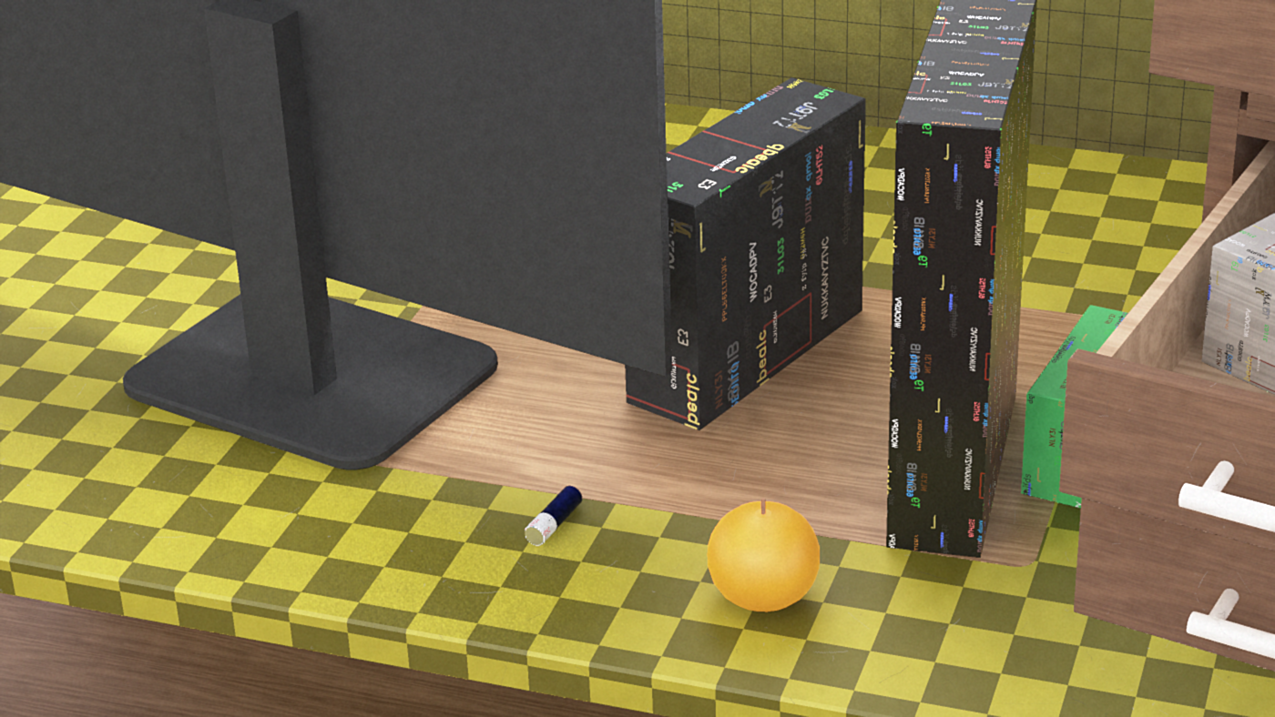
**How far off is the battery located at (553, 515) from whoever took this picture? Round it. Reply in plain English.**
From the viewpoint of this photo, the battery located at (553, 515) is 1.6 m away.

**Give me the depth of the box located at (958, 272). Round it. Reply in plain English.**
From where the picture was taken, the box located at (958, 272) is about 1.4 m away.

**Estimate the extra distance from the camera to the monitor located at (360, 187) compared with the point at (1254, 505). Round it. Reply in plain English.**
The offset in depth of the monitor located at (360, 187) relative to the point at (1254, 505) is 0.5 m.

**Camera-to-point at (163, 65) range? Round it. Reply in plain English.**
The point at (163, 65) has a depth from the camera of 1.7 m.

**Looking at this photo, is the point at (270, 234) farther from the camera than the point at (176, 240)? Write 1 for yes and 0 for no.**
0

